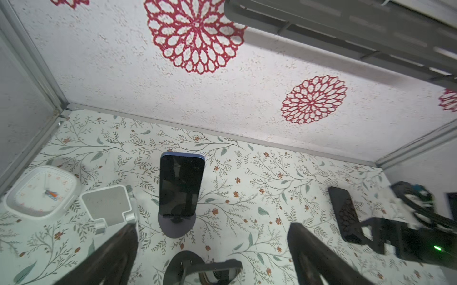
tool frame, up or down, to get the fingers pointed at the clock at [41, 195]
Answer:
down
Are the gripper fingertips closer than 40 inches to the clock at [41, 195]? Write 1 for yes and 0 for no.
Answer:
1
